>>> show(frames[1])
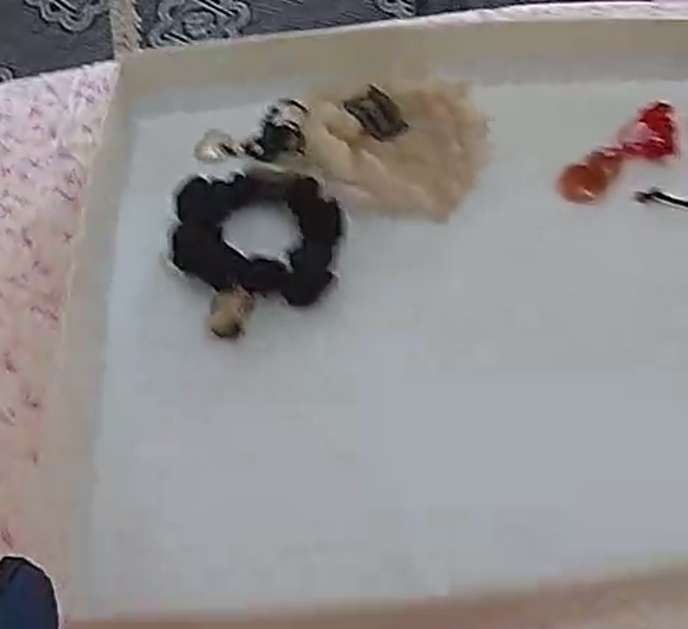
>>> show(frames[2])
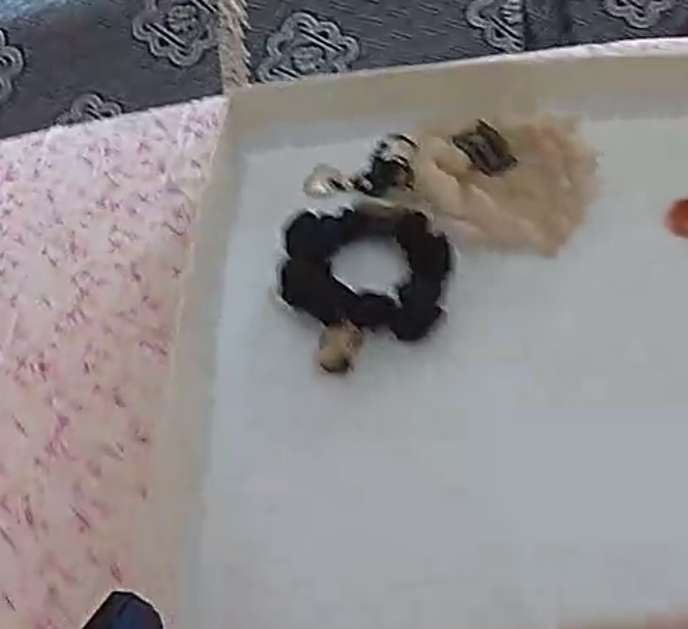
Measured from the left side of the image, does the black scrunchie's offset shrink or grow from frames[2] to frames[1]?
shrink

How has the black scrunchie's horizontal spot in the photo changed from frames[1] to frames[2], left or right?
right

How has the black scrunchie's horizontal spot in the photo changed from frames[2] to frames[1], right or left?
left

